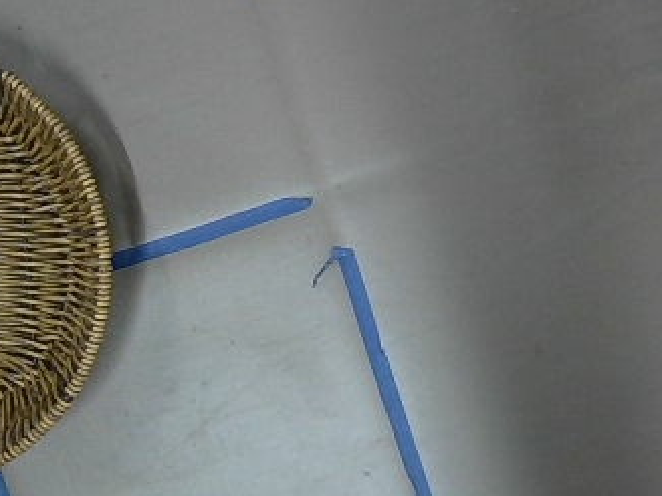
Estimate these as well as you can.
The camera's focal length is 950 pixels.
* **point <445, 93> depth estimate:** 50.9 cm
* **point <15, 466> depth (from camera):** 55.6 cm
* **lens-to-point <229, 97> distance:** 52.2 cm
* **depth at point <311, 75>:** 51.6 cm
